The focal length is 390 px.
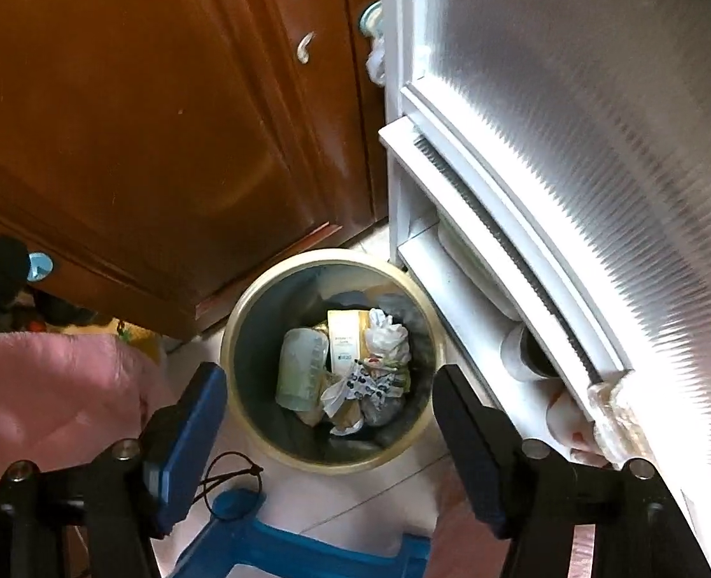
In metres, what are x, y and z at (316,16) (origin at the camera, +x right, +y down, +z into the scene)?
(-0.025, -0.191, 0.227)

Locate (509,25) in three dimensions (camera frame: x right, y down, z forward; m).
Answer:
(0.077, -0.126, 0.148)

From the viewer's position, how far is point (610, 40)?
0.106 meters

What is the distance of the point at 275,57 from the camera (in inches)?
9.58

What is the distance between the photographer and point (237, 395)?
39.7cm

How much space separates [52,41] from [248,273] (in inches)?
15.93

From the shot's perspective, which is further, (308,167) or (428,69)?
(308,167)

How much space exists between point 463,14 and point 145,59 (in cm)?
19.0

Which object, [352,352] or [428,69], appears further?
[352,352]

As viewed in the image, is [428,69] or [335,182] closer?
[428,69]

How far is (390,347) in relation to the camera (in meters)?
0.523

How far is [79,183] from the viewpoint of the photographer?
0.234 m

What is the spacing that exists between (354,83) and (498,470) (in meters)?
0.324

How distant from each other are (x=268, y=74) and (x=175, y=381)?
0.540 metres

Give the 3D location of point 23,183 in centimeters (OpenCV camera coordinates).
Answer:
(-23.3, -7.3, 19.6)

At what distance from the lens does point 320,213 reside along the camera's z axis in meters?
0.490

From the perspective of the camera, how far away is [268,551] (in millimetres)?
416

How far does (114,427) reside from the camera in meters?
0.346

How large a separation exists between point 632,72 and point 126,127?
0.294 meters

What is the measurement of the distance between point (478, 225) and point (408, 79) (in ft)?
0.361

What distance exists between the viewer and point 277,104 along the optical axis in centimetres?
28.7

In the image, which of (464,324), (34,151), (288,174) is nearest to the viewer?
(34,151)

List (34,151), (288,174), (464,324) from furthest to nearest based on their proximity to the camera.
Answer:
(464,324)
(288,174)
(34,151)
